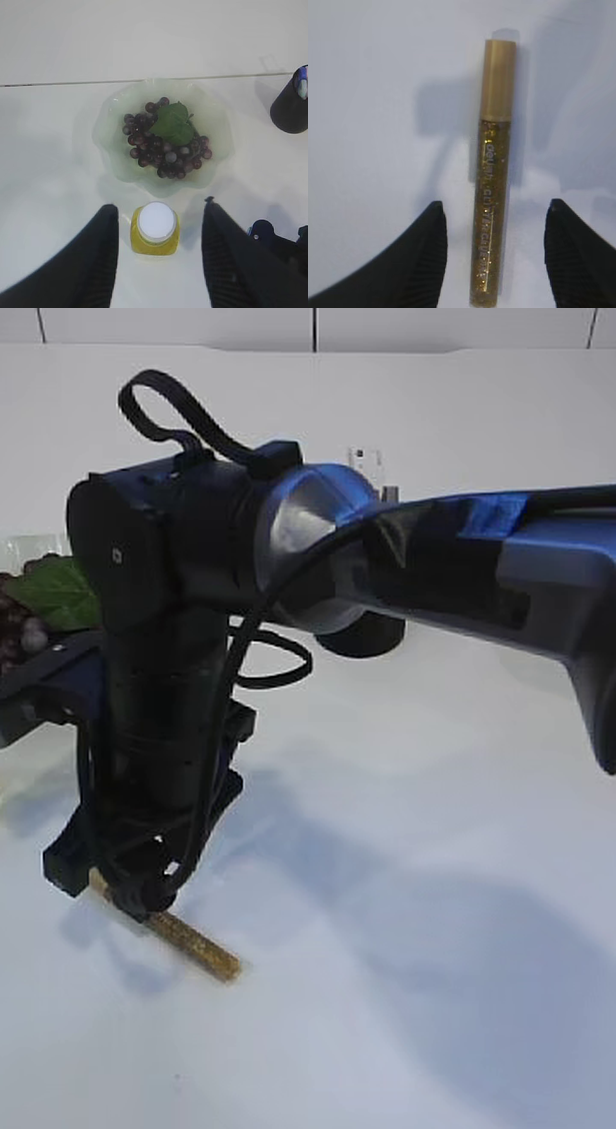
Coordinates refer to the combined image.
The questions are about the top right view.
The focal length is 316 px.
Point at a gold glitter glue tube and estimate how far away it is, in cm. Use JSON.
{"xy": [492, 194], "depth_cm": 13.7}
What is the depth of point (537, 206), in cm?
15.4
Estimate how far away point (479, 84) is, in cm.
14.3
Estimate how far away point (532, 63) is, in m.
0.138
